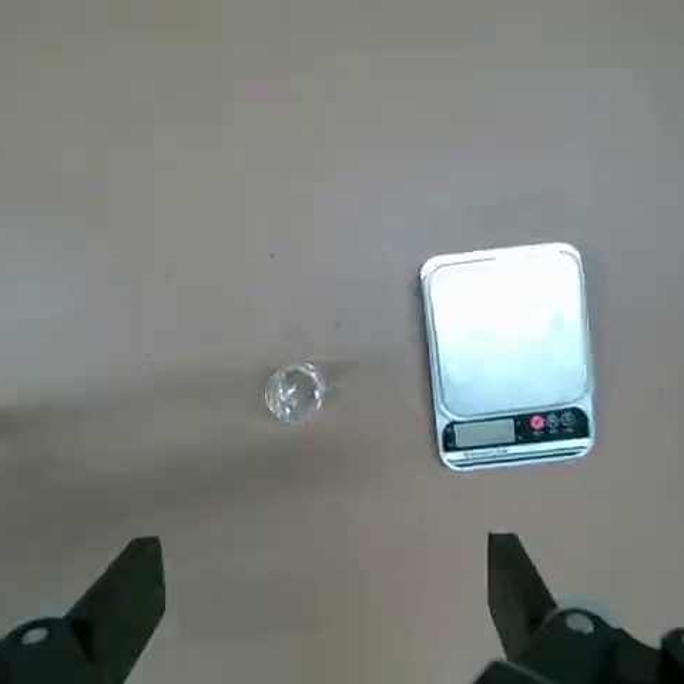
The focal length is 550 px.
- fingertip plane to the scale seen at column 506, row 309: 35cm
- vertical error from the gripper axis to the scale, wrist view: up: 5cm
- the scale left or right of hand: right
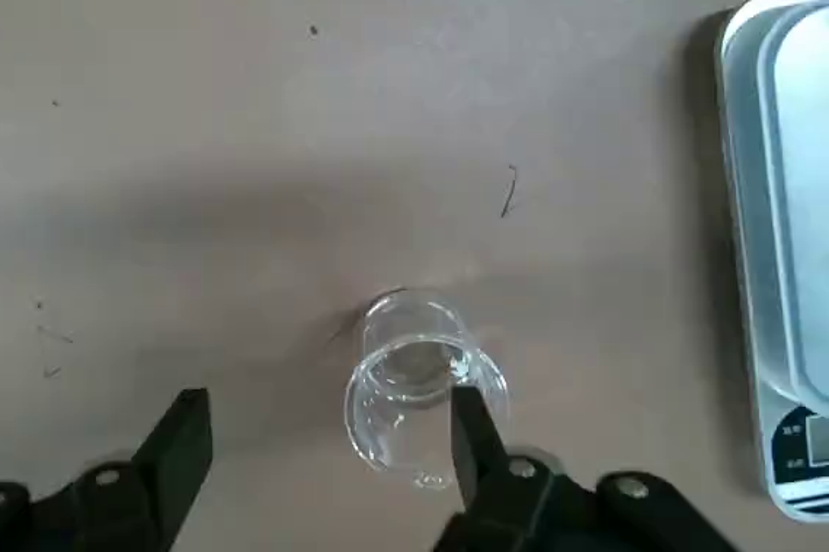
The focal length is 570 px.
- fingertip plane to the scale seen at column 773, row 51: 4cm
- vertical error from the gripper axis to the scale seen at column 773, row 51, wrist view: up: 10cm
- the scale seen at column 773, row 51 left or right of hand: right
